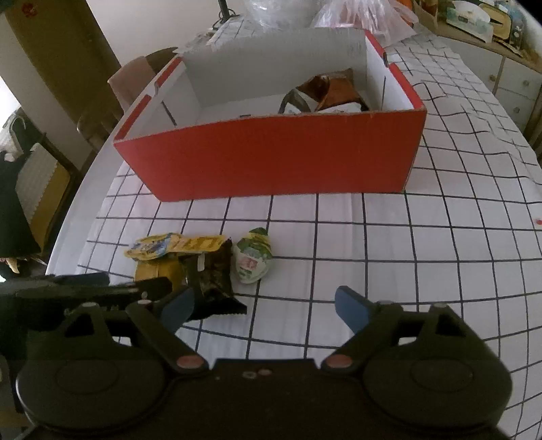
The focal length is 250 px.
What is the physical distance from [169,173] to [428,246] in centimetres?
26.5

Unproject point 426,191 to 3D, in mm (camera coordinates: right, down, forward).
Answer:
(173, -42, 230)

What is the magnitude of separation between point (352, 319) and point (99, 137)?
2.675ft

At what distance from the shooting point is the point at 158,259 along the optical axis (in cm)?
23.1

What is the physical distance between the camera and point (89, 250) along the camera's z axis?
287 mm

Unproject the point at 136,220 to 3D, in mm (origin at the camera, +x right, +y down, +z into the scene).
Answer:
(-166, -13, 292)

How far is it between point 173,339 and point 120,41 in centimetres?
133.8

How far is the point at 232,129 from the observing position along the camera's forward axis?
0.586 ft

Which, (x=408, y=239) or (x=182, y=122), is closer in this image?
(x=408, y=239)

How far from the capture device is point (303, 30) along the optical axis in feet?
0.85

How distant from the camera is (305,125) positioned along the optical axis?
169 millimetres

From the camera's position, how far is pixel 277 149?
19.6 cm

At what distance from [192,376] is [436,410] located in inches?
2.20

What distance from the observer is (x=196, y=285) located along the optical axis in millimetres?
199

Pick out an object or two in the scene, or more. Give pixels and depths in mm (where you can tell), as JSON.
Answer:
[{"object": "plastic bag", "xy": [366, 13]}, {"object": "brown snack bag", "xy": [328, 88], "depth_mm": 262}, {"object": "green-white packet", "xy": [254, 261], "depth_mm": 218}, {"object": "tablecloth", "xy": [423, 243], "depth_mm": 205}, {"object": "yellow pack", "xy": [169, 245], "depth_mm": 237}, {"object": "dark packet", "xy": [211, 277], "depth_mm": 205}]

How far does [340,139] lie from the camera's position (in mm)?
178

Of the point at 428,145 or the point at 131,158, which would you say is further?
the point at 428,145

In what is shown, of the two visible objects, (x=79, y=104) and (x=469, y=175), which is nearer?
(x=469, y=175)
